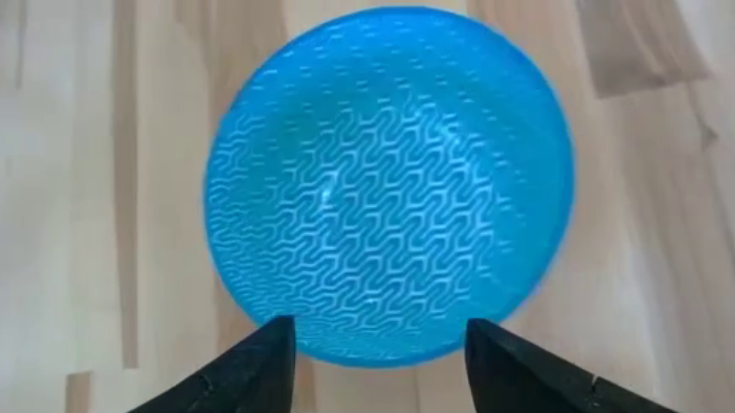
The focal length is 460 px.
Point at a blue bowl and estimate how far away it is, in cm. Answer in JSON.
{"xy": [389, 175], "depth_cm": 16.8}
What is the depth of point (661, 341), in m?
0.169
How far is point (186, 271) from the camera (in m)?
0.231
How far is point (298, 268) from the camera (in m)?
0.164
